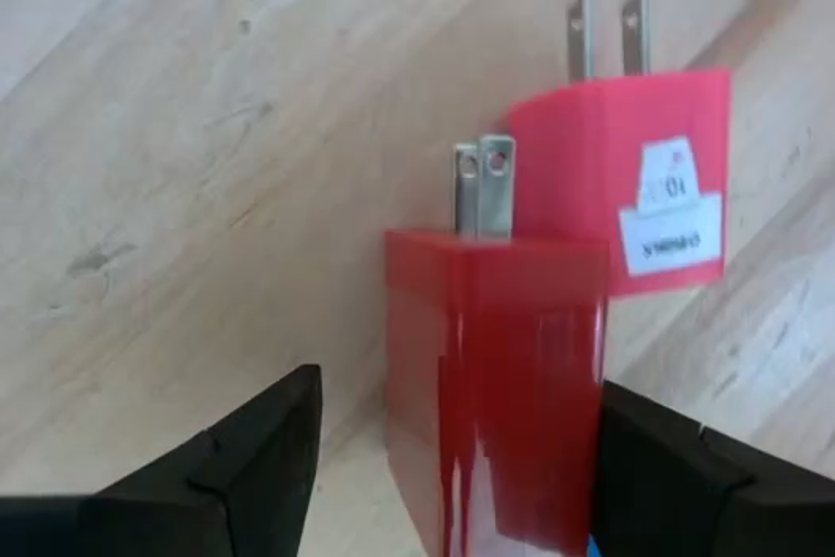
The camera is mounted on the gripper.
**Question:** In the camera image, which one lacks the other on its right side: the pink plug block at (635, 175) or the red plug block at (499, 365)?
a) the pink plug block b) the red plug block
**Answer:** a) the pink plug block

**Question:** If I poke the left side of the pink plug block at (635, 175), as seen in the image, does it move closer to the red plug block at (499, 365)?
a) yes b) no
**Answer:** b) no

**Question:** If the photo were read like a map with north at the top, which of the red plug block at (499, 365) or the pink plug block at (635, 175) would be further south?
a) the pink plug block b) the red plug block
**Answer:** b) the red plug block

